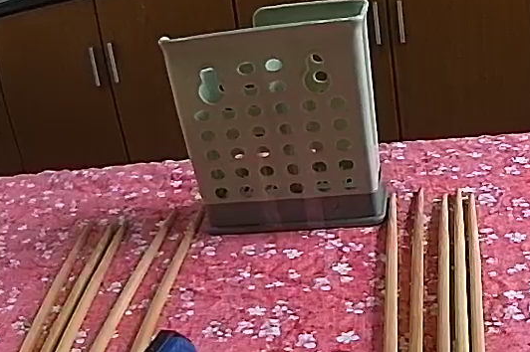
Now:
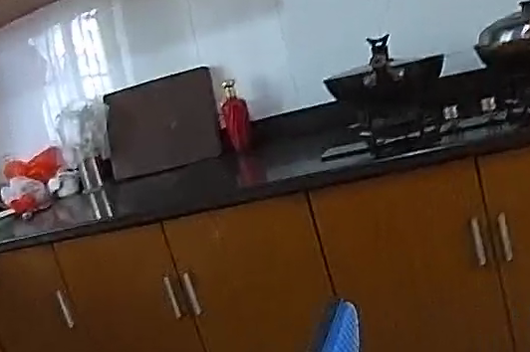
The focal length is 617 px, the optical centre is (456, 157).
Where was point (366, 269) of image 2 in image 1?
hidden
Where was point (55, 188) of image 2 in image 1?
out of view
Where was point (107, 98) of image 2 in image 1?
out of view
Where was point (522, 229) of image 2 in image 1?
[417, 16]
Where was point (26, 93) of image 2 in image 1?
out of view
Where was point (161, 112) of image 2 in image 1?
out of view
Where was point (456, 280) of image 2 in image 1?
hidden
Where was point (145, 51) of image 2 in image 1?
out of view
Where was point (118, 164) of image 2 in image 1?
out of view
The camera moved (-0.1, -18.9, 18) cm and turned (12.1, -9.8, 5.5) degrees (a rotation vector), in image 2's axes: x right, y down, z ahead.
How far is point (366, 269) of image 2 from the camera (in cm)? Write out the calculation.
Same point in image 1: hidden, so can't triangulate
Estimated depth ≈ 137.7 cm
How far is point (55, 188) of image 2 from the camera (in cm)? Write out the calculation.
Same point in image 1: out of view, so can't triangulate
Estimated depth ≈ 182.3 cm
